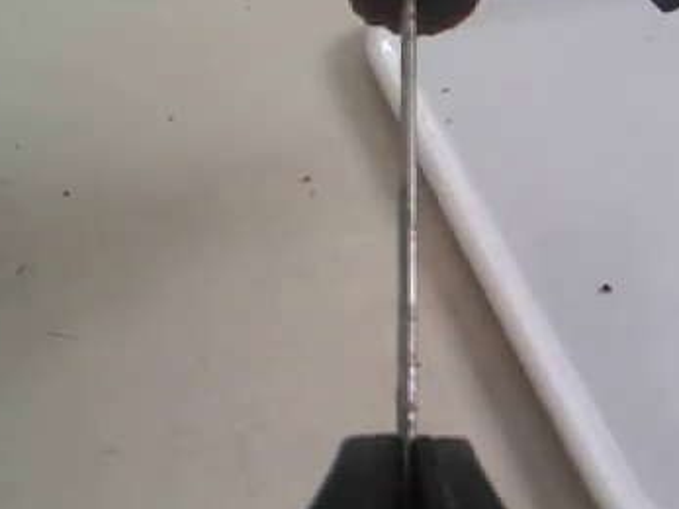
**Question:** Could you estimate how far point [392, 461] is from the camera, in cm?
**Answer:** 10.6 cm.

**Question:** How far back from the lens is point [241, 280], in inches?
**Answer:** 13.0 in.

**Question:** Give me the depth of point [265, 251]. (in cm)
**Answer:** 33.9 cm.

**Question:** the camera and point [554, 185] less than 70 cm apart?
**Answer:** Yes.

